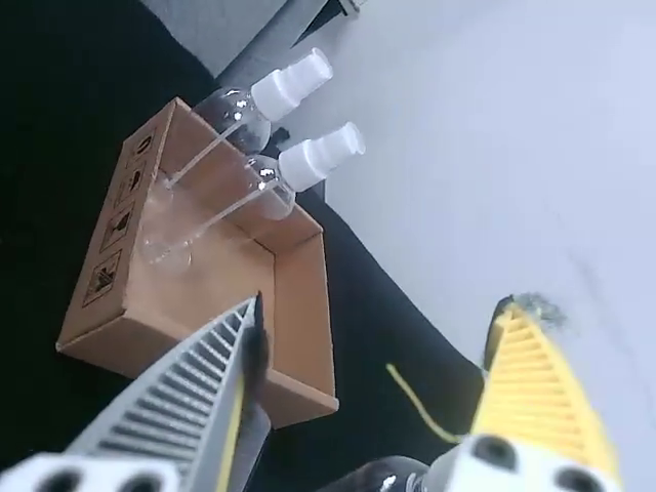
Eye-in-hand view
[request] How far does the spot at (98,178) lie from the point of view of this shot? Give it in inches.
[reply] 11 inches
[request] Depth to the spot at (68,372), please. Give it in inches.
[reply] 9 inches
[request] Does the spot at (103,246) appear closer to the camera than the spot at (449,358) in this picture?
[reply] yes
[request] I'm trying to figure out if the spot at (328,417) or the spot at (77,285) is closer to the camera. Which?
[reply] the spot at (77,285)
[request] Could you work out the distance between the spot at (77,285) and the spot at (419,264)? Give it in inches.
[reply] 39 inches
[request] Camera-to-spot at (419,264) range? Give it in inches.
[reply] 46 inches
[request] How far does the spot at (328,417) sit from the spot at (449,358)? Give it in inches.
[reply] 16 inches
